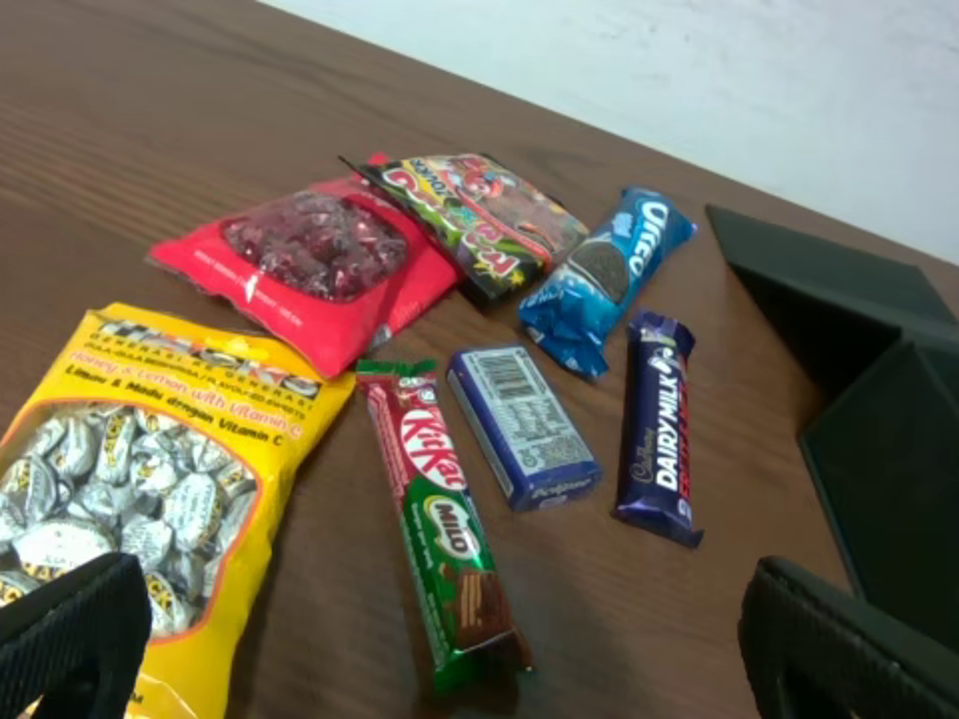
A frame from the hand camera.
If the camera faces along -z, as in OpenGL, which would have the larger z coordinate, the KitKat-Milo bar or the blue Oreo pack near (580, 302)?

The KitKat-Milo bar

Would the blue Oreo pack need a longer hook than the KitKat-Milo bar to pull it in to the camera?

Yes

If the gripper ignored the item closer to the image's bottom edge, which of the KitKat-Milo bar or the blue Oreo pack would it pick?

The blue Oreo pack

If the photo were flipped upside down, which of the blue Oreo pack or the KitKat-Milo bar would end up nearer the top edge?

The KitKat-Milo bar

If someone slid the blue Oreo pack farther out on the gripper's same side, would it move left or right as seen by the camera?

Right

